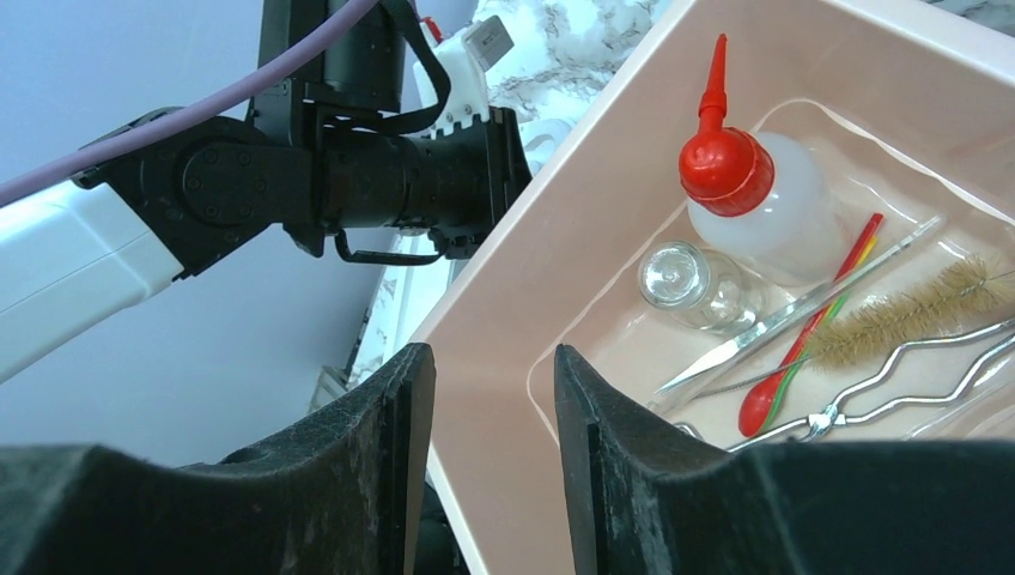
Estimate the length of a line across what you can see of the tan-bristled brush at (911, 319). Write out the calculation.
Actual size ≈ 2.5 cm
Edges: (900, 293), (919, 338)
Size in the image = sqrt((919 - 900)^2 + (338 - 293)^2) = 49 px
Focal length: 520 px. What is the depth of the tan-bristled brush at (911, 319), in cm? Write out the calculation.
Depth = focal length * actual size / size in the image = 520 * 2.5 / 49 = 26.5 cm
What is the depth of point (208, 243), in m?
0.24
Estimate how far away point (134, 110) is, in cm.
44.8
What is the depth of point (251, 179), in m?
0.24
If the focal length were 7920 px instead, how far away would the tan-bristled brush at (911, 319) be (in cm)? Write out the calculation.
Depth = focal length * actual size / size in the image = 7920 * 2.5 / 49 = 404.1 cm
